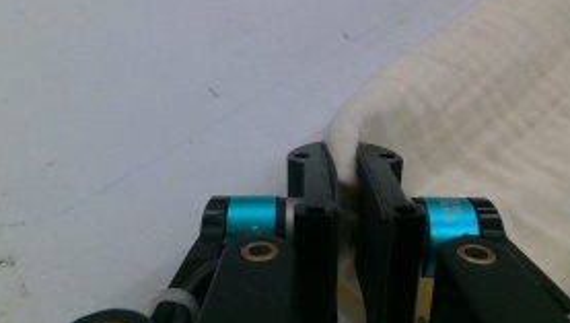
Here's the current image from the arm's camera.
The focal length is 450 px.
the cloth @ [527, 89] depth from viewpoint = 16.1 cm
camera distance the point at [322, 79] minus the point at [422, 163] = 4.3 cm
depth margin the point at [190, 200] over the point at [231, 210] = 5.3 cm
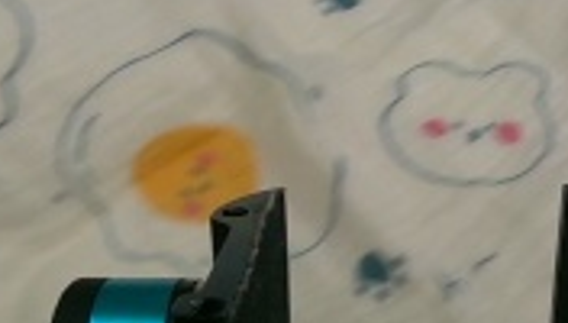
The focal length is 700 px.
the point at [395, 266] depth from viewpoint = 20.0 cm
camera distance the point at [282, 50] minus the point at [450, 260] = 4.7 cm
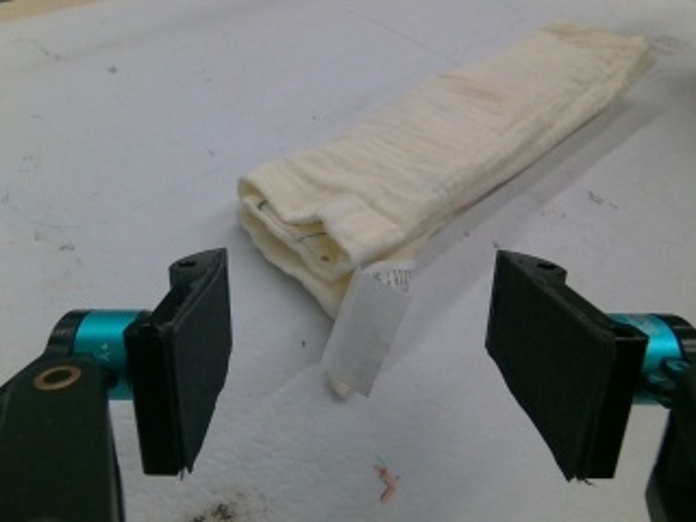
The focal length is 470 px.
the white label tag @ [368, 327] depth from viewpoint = 12.8 cm
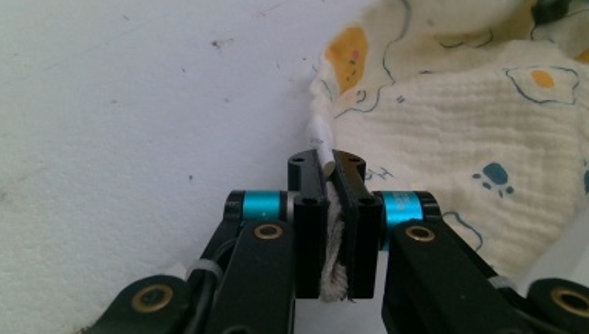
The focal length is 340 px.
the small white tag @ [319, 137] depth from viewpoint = 12.1 cm
